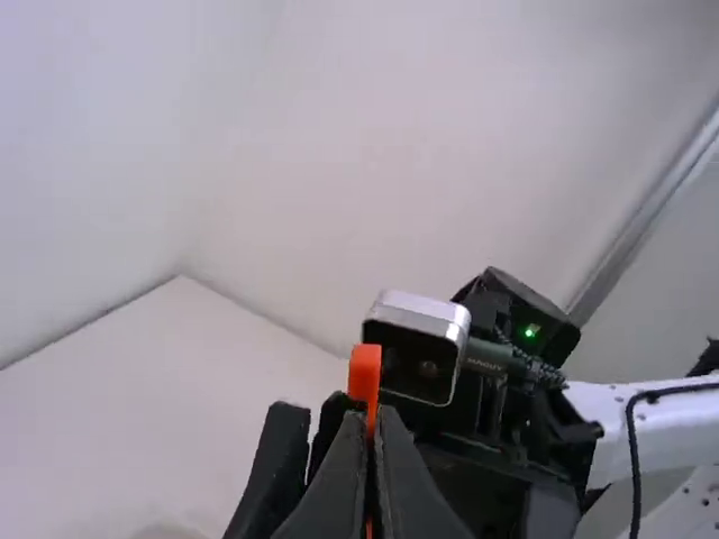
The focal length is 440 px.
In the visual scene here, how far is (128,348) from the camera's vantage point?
0.71 m

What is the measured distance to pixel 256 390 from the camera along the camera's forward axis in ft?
2.52

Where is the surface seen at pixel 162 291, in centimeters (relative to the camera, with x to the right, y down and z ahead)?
(-42.3, 3.6, 89.4)

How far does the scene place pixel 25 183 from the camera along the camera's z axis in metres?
0.48

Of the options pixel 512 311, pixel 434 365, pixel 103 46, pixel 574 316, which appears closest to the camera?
pixel 434 365

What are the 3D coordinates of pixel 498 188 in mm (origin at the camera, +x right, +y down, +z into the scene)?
(251, -167, 853)

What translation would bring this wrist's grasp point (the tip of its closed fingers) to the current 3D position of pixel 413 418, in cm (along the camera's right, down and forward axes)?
(2.2, 3.7, 12.1)

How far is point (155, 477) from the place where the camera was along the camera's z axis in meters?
0.54

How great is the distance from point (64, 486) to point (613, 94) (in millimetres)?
999

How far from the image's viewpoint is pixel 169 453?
0.57m

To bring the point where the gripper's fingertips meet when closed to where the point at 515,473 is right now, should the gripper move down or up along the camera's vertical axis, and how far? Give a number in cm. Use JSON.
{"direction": "down", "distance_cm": 5.1}

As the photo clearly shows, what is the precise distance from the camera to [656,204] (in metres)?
0.79

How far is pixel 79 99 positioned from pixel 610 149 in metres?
0.84

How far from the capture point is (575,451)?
11.12 inches

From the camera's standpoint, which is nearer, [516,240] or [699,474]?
[699,474]

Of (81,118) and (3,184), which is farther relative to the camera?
(81,118)

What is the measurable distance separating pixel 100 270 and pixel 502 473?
71.0cm

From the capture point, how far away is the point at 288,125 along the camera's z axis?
34.49 inches

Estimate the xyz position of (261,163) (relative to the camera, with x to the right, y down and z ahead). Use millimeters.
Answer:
(-223, -228, 904)

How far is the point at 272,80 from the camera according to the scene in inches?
33.74

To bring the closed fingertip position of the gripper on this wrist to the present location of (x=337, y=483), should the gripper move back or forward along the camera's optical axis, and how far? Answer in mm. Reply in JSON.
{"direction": "back", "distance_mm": 31}

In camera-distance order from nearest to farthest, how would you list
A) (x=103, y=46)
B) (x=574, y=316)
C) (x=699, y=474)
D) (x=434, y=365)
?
(x=434, y=365) < (x=699, y=474) < (x=103, y=46) < (x=574, y=316)

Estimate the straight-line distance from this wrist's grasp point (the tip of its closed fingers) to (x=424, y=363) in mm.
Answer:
90

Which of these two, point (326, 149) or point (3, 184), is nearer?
point (3, 184)

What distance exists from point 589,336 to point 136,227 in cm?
87.2

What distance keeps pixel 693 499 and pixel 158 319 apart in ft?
2.65

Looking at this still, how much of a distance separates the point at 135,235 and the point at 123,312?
0.14 meters
